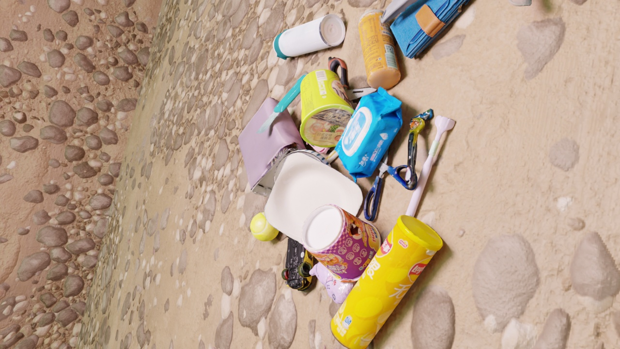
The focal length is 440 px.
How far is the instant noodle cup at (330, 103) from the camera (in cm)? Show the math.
Opposite edges: (327, 69), (327, 147)
Real span across the view ≈ 15.0 cm
Span in pixels = 147 − 69 = 78 px
Depth = focal length × real span ÷ span in pixels = 440 × 15.0 ÷ 78 = 84.6 cm
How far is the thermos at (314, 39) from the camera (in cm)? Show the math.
Opposite edges: (274, 51), (344, 25)
Real span across the view ≈ 17.2 cm
Span in pixels = √((344 − 274)² + (51 − 25)²) = 75 px
Depth = focal length × real span ÷ span in pixels = 440 × 17.2 ÷ 75 = 100.9 cm
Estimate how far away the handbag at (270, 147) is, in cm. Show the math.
Opposite edges: (295, 123), (248, 183)
Real span across the view ≈ 17.0 cm
Span in pixels = √((295 − 248)² + (183 − 123)²) = 76 px
Depth = focal length × real span ÷ span in pixels = 440 × 17.0 ÷ 76 = 98.4 cm
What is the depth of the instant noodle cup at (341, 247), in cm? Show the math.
Opposite edges: (307, 219), (371, 261)
Real span across the view ≈ 12.4 cm
Span in pixels = √((371 − 307)² + (261 − 219)²) = 77 px
Depth = focal length × real span ÷ span in pixels = 440 × 12.4 ÷ 77 = 70.9 cm
